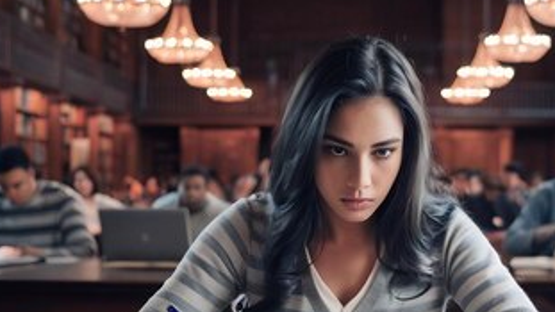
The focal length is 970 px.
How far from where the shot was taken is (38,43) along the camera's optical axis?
12237 mm

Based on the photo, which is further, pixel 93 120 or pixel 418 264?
pixel 93 120

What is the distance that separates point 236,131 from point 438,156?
1542cm

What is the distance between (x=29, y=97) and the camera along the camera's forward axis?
12.8 m

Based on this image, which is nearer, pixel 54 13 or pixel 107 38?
pixel 54 13

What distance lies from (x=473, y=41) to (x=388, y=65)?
53.1 feet

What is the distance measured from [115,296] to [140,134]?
14096mm

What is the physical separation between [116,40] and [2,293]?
13399mm

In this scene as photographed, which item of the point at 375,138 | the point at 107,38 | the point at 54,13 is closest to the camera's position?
the point at 375,138

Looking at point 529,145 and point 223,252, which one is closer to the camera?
point 223,252

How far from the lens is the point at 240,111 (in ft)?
55.4

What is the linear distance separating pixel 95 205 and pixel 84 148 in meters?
4.86

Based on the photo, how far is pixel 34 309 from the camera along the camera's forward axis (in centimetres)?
398

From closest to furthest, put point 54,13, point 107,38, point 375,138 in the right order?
point 375,138
point 54,13
point 107,38

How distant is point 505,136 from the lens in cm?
1716

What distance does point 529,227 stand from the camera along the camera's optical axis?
474 centimetres

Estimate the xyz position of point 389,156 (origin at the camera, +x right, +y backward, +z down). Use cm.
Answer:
(19, -163, 0)

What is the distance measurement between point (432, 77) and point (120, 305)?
13999 mm

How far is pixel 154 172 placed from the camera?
18.1 m

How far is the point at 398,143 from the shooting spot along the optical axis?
5.40 ft

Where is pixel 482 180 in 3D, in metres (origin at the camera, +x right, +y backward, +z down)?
(2.13, -9.93, 0.26)

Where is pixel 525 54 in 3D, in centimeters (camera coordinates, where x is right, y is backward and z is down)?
(237, -914, -97)

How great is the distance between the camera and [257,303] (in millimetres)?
1777
